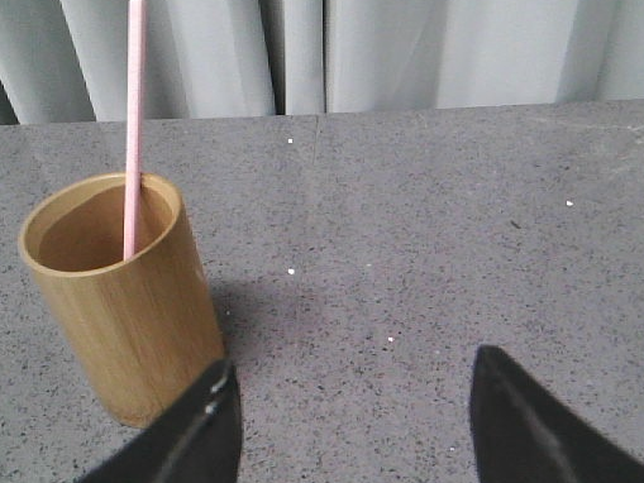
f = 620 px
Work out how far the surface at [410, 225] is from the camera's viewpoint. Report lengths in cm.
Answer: 49.7 cm
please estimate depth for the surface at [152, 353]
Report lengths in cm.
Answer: 33.0 cm
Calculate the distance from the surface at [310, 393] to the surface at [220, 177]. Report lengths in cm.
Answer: 25.1 cm
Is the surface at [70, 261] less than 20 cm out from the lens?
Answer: no
